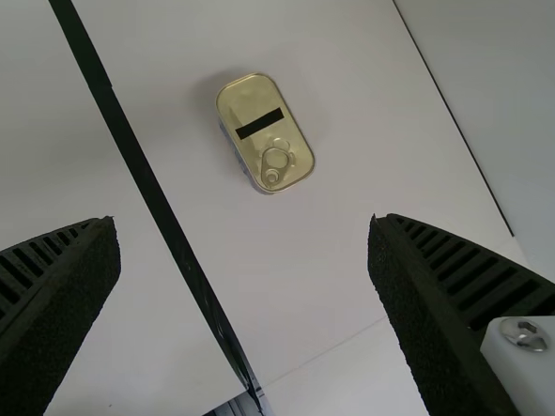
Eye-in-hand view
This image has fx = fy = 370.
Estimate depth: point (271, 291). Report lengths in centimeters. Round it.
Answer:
35
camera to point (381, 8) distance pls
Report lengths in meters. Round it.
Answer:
0.39
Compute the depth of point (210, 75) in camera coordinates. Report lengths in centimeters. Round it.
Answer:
35
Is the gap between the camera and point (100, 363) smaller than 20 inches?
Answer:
Yes.
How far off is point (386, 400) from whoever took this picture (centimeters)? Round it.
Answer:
36
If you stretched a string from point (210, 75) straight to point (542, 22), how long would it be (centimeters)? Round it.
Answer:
27
